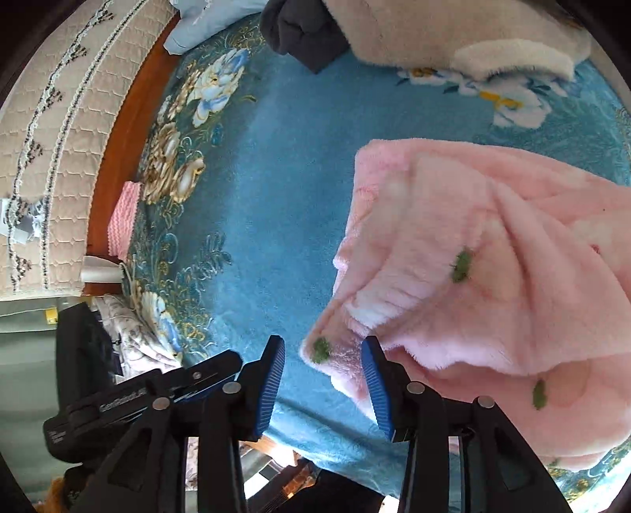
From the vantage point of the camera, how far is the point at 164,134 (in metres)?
0.454

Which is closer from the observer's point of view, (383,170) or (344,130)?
(383,170)

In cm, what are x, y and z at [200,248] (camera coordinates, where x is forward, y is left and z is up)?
(35.5, 19.2, 4.7)

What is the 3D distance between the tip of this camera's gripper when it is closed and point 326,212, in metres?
0.148

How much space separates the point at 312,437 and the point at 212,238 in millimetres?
312

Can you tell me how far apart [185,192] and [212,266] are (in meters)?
0.177

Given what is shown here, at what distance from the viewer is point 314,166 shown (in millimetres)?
244

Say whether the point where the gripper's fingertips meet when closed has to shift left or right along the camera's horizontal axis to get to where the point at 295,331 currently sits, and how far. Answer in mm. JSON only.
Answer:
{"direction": "left", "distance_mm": 28}

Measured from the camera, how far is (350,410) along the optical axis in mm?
232

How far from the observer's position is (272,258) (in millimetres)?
274

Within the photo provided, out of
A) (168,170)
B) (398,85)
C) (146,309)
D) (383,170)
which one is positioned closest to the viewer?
(383,170)

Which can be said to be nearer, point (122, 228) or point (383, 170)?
point (383, 170)

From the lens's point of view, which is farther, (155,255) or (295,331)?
(155,255)

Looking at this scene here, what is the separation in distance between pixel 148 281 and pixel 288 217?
42.9cm

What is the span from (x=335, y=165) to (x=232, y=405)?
9.06 inches

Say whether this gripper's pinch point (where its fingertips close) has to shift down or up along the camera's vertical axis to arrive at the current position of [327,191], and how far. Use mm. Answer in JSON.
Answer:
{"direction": "up", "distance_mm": 123}

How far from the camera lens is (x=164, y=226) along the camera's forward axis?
0.427 metres

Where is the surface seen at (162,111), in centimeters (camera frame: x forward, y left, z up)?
(47.5, 46.5, 49.0)

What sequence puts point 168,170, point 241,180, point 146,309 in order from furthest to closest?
point 146,309 → point 168,170 → point 241,180

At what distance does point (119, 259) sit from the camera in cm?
56.5

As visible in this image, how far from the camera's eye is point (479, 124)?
0.157m

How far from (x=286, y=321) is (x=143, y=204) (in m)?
0.542

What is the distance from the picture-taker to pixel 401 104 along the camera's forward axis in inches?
7.63

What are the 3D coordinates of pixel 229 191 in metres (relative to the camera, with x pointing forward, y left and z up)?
(0.317, 0.130, 0.125)

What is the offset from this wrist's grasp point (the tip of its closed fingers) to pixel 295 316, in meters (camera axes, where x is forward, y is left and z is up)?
(0.129, 0.027, -0.005)

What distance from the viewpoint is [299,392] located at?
0.263 metres

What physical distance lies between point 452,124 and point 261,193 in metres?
0.232
